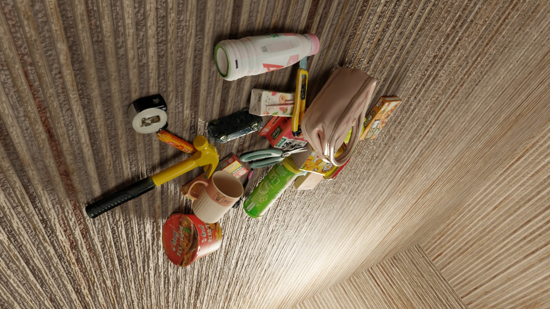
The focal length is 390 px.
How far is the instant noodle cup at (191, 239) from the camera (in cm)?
105.5
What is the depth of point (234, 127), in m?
0.81
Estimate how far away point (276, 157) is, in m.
0.98
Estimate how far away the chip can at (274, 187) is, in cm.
111.0
